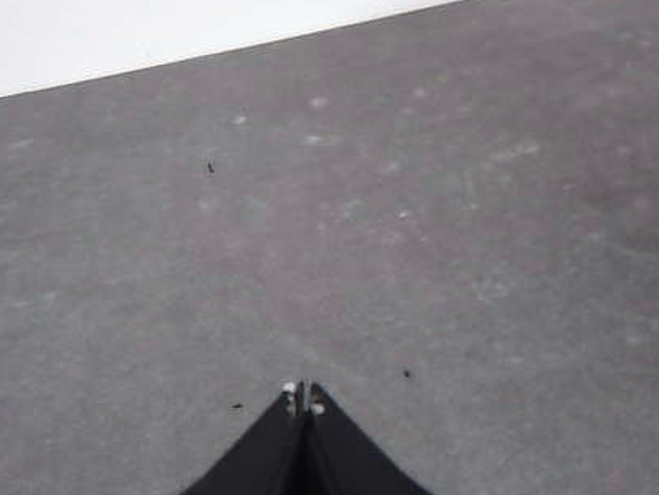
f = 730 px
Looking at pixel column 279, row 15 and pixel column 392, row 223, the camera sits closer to pixel column 392, row 223.
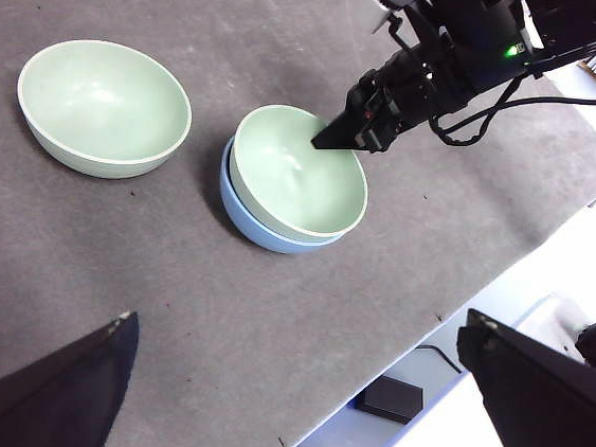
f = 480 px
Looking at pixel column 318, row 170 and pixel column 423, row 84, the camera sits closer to pixel column 423, row 84.
